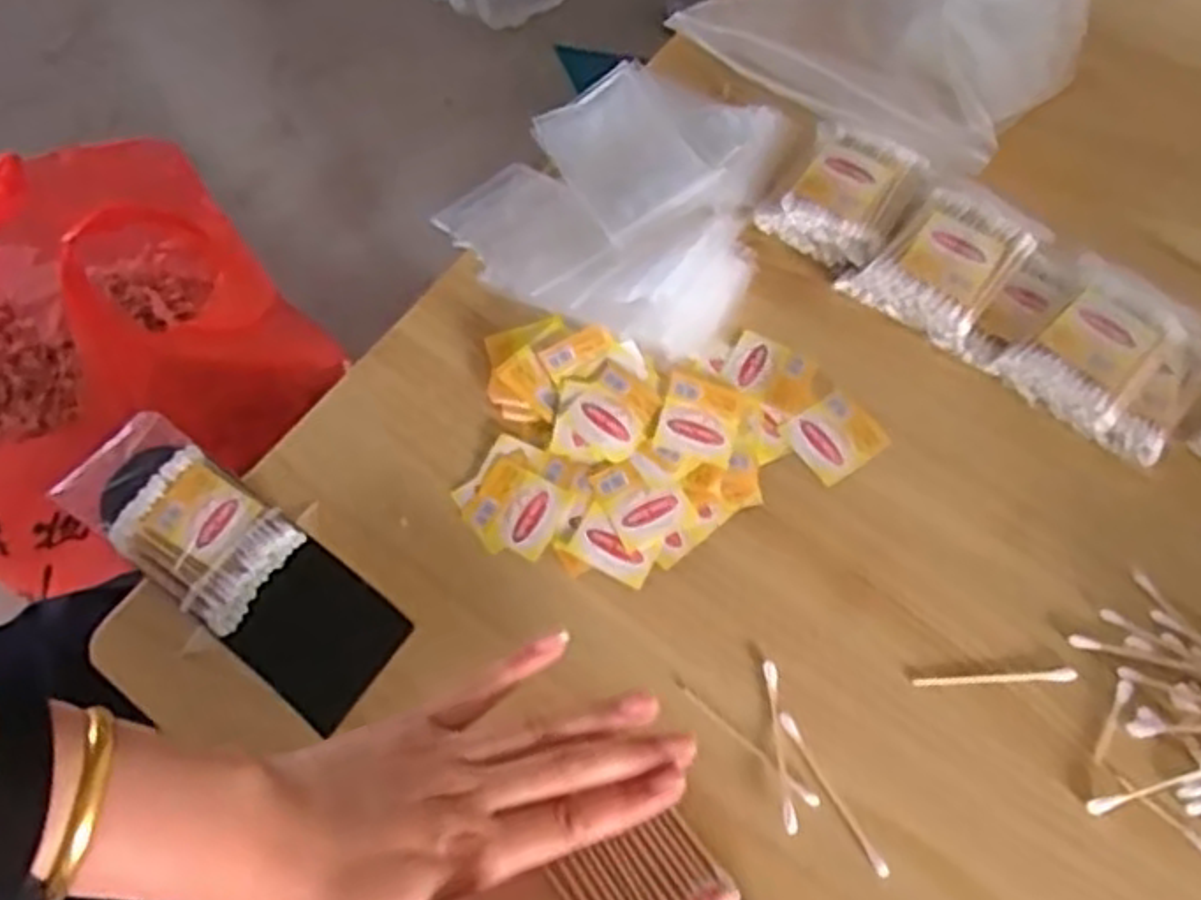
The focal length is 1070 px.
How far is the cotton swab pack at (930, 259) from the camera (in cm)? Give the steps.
Edge pixels: (994, 195), (894, 321)
Actual size ≈ 8.4 cm
Size in the image = √((994 - 894)² + (321 - 195)²) = 161 px
Distance from the camera = focal length × actual size / size in the image = 1070 × 8.4 / 161 = 55.8 cm
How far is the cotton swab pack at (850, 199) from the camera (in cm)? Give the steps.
Edge pixels: (881, 141), (800, 255)
Actual size ≈ 7.6 cm
Size in the image = √((881 - 800)² + (255 - 141)²) = 140 px
Distance from the camera = focal length × actual size / size in the image = 1070 × 7.6 / 140 = 58.1 cm
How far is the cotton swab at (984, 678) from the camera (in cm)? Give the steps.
Edge pixels: (909, 682), (1079, 675)
Actual size ≈ 7.5 cm
Size in the image = √((1079 - 909)² + (682 - 675)²) = 170 px
Distance from the camera = focal length × actual size / size in the image = 1070 × 7.5 / 170 = 47.2 cm
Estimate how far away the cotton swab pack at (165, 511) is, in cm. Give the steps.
Edge pixels: (97, 450), (264, 585)
Actual size ≈ 10.5 cm
Size in the image = √((264 - 97)² + (585 - 450)²) = 215 px
Distance from the camera = focal length × actual size / size in the image = 1070 × 10.5 / 215 = 52.3 cm
